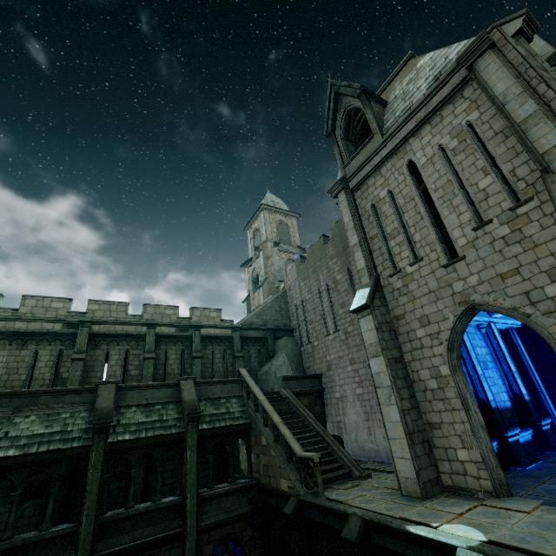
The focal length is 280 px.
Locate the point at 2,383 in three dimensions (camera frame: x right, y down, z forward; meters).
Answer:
(-13.31, 5.09, 13.41)

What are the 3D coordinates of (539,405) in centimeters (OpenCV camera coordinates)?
(1334, 650, 1420)

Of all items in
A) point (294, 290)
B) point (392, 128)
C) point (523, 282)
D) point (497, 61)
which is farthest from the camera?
point (294, 290)

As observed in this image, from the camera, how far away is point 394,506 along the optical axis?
309 inches

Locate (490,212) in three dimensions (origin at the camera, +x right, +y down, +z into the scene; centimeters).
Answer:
(640, -198, 838)

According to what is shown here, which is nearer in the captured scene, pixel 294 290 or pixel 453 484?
pixel 453 484

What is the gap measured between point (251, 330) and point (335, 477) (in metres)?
11.6

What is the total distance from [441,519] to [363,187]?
1199 centimetres

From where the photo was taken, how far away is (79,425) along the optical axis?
1109 cm

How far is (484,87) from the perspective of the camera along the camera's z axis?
8625mm

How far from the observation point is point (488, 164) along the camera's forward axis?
28.2 ft

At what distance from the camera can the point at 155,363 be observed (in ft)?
55.9

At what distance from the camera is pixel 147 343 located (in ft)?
55.9

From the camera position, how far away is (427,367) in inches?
372

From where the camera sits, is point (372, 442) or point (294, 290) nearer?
point (372, 442)

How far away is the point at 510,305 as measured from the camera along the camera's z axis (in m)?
7.68

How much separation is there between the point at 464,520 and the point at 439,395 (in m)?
3.25

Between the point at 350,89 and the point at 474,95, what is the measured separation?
6.78 meters

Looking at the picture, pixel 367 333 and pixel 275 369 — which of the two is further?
pixel 275 369

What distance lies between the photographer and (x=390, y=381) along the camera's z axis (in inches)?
370

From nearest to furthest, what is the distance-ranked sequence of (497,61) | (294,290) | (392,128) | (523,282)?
(523,282), (497,61), (392,128), (294,290)

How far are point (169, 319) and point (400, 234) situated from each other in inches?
582

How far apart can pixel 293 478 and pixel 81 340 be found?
13172 millimetres
